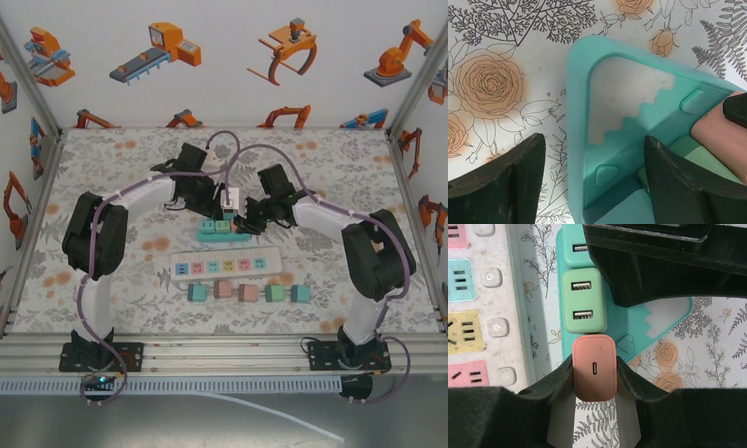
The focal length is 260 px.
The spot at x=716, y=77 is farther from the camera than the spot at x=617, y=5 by 0.03 m.
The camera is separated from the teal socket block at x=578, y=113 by 0.13 m.
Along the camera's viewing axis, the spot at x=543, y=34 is 0.15 m out.
